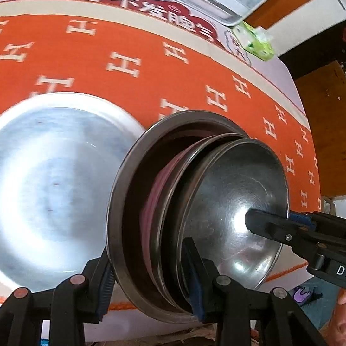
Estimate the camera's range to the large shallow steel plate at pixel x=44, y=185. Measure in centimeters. The large shallow steel plate at pixel x=44, y=185 sits about 15.6 cm away.
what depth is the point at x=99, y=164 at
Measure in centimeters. Depth: 18.7 cm.
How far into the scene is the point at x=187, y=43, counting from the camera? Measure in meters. Estimated at 0.342 m.
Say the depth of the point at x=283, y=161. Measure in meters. The point at x=283, y=161 sits about 0.416 m away.
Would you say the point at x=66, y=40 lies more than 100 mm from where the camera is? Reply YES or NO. YES
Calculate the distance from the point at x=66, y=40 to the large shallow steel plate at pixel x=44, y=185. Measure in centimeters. It's about 22.6 cm.
